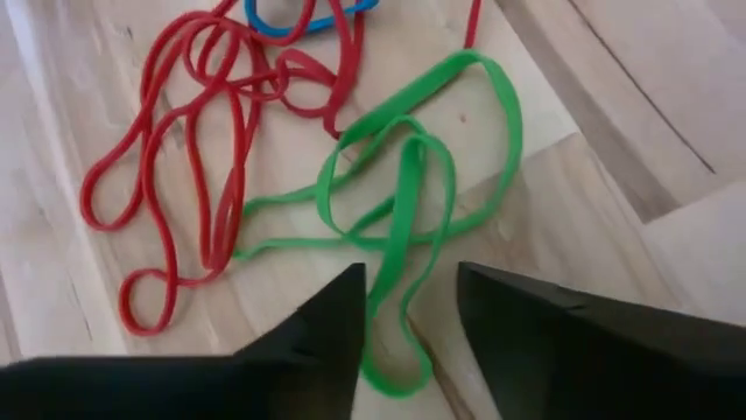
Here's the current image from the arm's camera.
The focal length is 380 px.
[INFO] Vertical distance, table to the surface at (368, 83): 0.0 cm
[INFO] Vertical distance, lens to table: 11.5 cm
